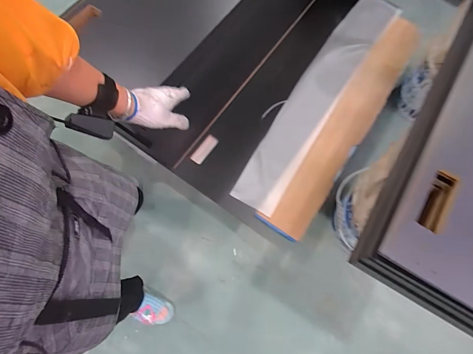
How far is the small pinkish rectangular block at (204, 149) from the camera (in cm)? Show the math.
Edges: (214, 137), (194, 162)
True size ≈ 13.0 cm
Size in pixels = √((214 − 194)² + (162 − 137)²) = 32 px
Focal length ≈ 310 px
Depth = focal length × true size / size in pixels = 310 × 13.0 / 32 = 125.9 cm
